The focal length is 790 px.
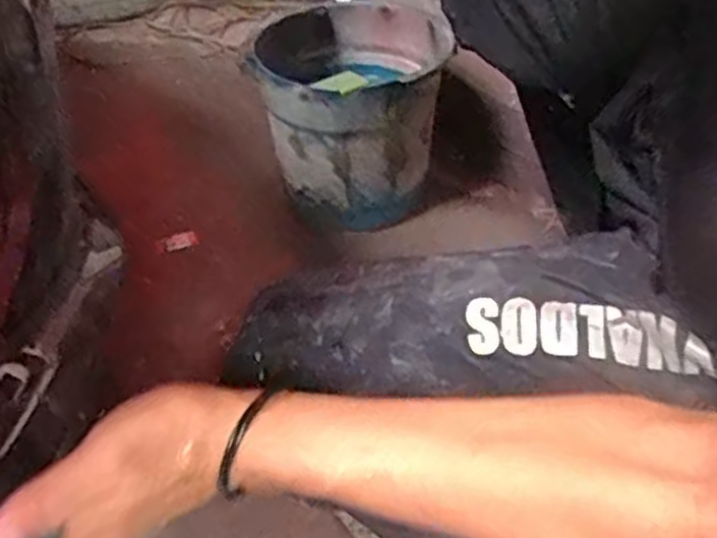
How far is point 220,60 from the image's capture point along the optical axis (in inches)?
62.68

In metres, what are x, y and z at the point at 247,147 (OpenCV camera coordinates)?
(-0.221, -0.241, 1.578)

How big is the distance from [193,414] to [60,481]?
6.6 cm

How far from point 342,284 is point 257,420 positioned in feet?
0.483

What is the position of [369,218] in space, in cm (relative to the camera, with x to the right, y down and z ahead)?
(1.5, -6.7, 104.9)

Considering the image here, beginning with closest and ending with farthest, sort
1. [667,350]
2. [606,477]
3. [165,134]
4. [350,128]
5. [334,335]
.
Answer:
[606,477] → [667,350] → [334,335] → [350,128] → [165,134]

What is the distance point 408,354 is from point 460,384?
0.037 m

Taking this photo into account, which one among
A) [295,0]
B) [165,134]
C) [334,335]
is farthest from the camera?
[295,0]

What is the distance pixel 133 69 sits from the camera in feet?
4.999

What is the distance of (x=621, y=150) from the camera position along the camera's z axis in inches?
20.53

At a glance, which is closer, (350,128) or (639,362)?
(639,362)

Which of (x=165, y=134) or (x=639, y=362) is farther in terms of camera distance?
(x=165, y=134)

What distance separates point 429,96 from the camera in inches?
40.51

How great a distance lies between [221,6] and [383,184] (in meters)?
0.922

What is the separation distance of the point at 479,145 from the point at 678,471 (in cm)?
83.8

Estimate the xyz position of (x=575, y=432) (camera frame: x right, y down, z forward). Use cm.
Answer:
(9.9, 7.5, 36.3)

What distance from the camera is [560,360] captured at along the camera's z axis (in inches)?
17.19

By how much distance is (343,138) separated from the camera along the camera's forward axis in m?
0.959

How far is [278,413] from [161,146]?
3.877 feet

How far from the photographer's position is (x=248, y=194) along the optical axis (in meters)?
1.578

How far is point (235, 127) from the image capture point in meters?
1.566

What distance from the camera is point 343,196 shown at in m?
1.027

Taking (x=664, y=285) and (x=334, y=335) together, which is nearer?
(x=664, y=285)
